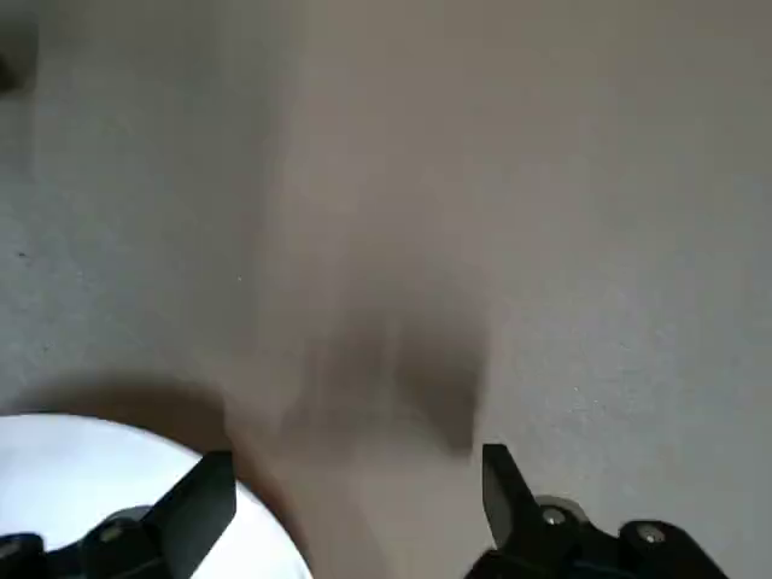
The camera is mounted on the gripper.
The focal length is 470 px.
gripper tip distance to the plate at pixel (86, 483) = 3.7 in
